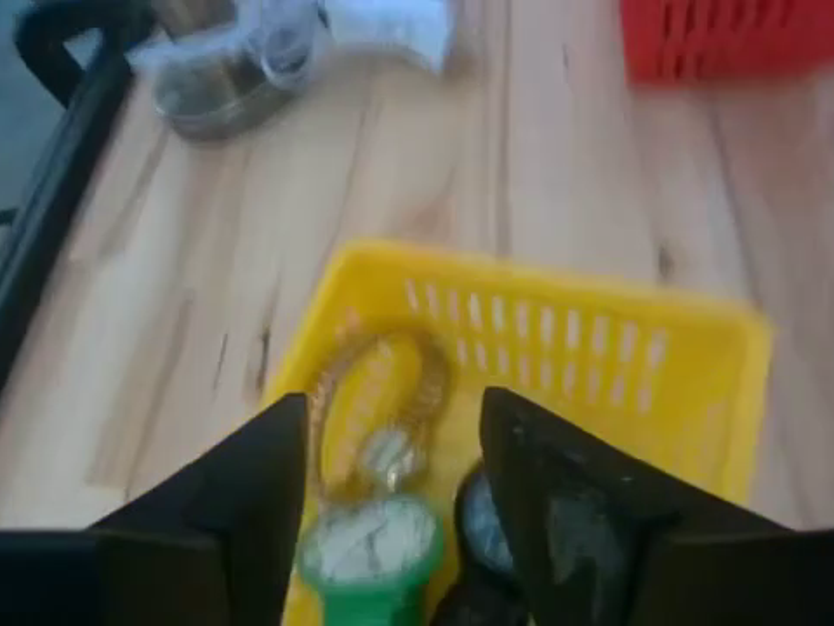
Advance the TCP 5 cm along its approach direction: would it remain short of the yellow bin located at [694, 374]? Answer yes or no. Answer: No
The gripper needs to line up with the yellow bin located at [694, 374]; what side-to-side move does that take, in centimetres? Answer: Best guess: 7.9 cm to the right.
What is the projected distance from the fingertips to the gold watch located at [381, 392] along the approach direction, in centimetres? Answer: Close to 7.7 cm.
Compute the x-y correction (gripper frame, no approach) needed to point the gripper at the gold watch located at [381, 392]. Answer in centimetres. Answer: The gripper should go 0.1 cm to the right and 3.5 cm down.
